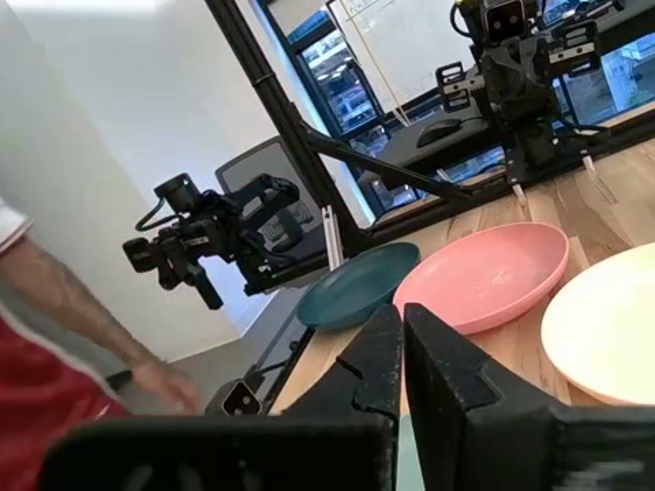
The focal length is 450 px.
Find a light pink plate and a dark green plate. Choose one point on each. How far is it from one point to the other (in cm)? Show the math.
Light pink plate: at (485, 278), depth ≈ 52.7 cm
Dark green plate: at (345, 295), depth ≈ 67.7 cm
Gap in the image plane ≈ 17.3 cm
Depth gap = 67.7 - 52.7 = 15.0 cm
Total distance = √(gap in the image plane² + depth gap²) = √(17.3² + 15.0²) = 22.9 cm
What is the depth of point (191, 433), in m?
0.035
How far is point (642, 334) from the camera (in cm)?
32.4
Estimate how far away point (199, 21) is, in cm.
289.0
